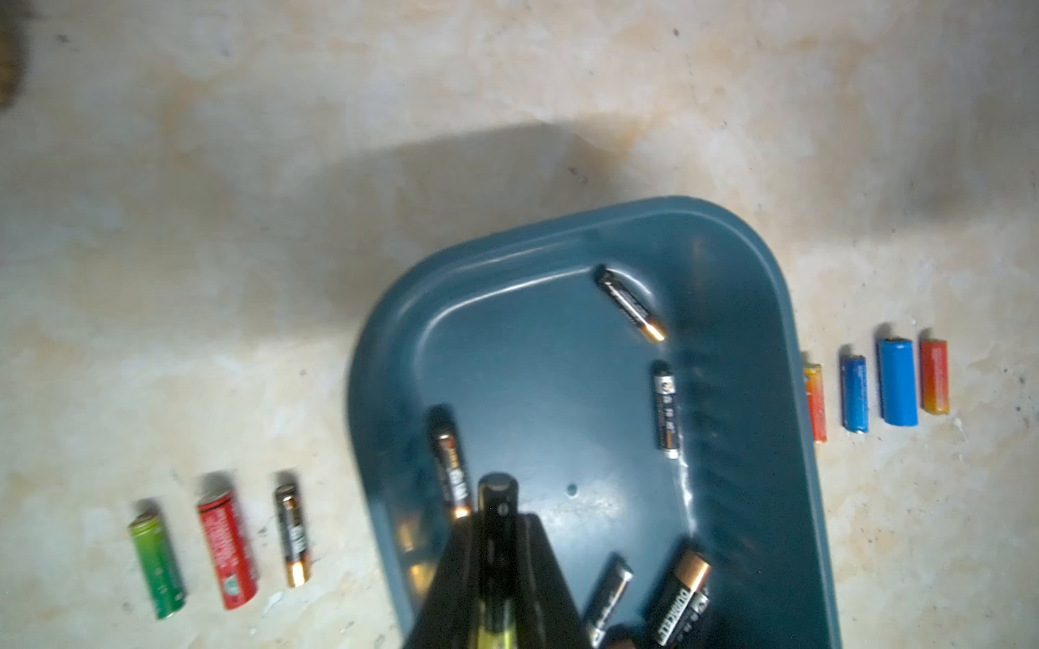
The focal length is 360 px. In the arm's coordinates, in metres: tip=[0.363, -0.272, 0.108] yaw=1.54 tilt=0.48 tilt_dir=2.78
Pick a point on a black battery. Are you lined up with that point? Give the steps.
Black battery: pixel (497, 496)
Going straight down, the gripper lands at: (507, 530)
Error right in the image ~ -0.003 m
Error up in the image ~ 0.014 m
Image right, in the arm's axes = (cos(yaw), sin(yaw)) = (cos(1.54), sin(1.54)) = (0.031, 1.000)
Image up, in the arm's axes = (-sin(yaw), cos(yaw)) = (-1.000, 0.031)
Move = error right * image right + error up * image up = -0.003 * (0.031, 1.000) + 0.014 * (-1.000, 0.031) = (-0.014, -0.003) m
Target = tip + move = (0.363, -0.272) + (-0.014, -0.003) = (0.349, -0.275) m
Distance to move = sqrt((-0.014)**2 + (-0.003)**2) = 0.014 m
Lined up (within 0.02 m)? 0.014 < 0.02, so yes
